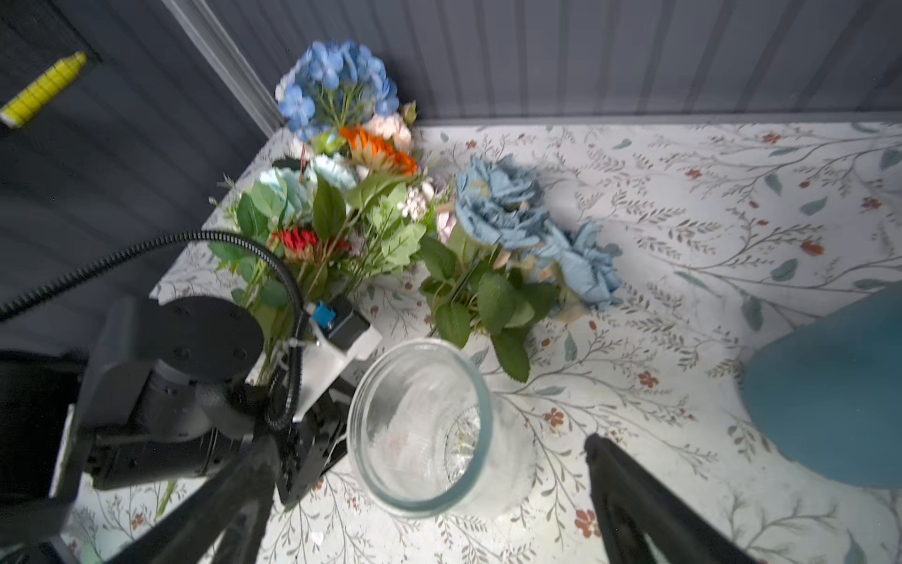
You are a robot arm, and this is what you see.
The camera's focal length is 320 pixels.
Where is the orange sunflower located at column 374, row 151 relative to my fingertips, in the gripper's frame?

Left by 73 millimeters; up by 48 millimeters; forward by 308 millimeters.

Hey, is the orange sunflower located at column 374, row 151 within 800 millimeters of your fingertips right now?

Yep.

